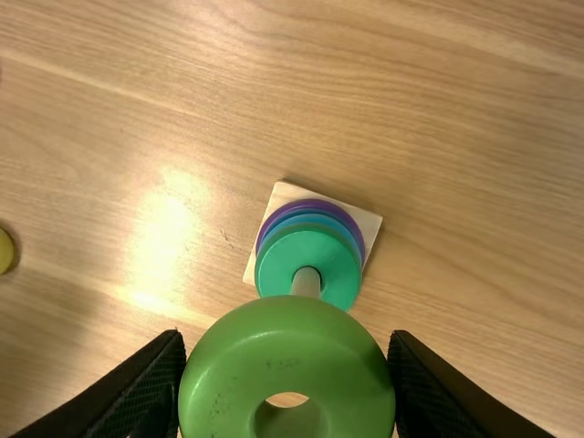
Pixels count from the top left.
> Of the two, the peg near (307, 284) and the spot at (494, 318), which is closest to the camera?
peg near (307, 284)
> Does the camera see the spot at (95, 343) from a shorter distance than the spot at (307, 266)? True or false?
false
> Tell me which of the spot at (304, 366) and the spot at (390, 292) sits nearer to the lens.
spot at (304, 366)
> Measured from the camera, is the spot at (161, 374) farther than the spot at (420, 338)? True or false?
false
